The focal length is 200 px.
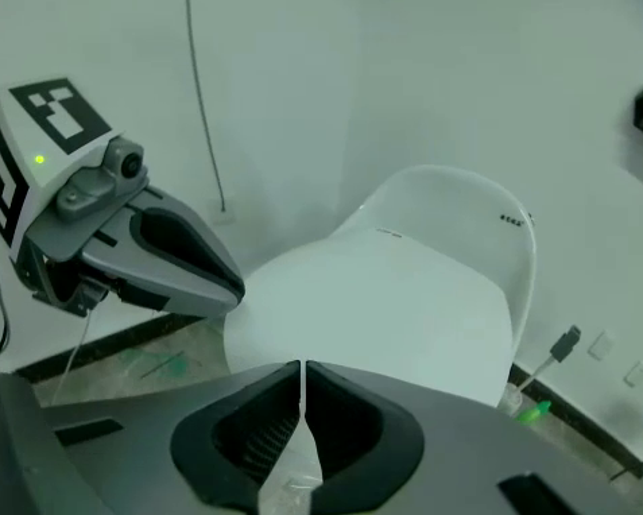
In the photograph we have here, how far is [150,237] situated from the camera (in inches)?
5.03

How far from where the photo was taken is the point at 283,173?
2.245ft

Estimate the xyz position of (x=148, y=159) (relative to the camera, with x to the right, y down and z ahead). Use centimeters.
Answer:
(-41.4, -24.4, 37.2)

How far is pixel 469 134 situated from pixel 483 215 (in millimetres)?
409

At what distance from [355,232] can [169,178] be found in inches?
19.14

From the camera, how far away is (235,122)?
0.484m

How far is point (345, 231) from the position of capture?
1.468ft

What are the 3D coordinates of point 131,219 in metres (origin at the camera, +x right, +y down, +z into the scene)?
(-0.119, -0.026, 0.097)

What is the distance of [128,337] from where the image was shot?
46.0cm

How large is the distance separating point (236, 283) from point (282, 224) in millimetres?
669

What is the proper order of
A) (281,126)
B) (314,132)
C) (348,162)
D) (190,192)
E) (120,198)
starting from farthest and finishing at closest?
(348,162)
(314,132)
(281,126)
(190,192)
(120,198)

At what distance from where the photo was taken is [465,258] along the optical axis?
38.6 centimetres

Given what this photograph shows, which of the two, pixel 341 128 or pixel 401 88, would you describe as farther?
pixel 341 128

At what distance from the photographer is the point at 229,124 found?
478mm

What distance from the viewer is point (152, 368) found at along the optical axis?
0.451 meters

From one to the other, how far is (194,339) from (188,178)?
51.4 cm

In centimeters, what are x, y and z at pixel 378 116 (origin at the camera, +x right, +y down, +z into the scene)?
(24.0, -57.9, 74.1)

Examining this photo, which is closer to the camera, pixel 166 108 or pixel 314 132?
pixel 166 108

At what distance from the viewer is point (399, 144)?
0.730 meters

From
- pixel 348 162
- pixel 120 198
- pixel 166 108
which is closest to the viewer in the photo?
pixel 120 198

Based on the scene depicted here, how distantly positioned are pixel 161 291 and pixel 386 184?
0.501 meters

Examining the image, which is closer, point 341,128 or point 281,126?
point 281,126

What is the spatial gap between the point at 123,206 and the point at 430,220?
503 mm
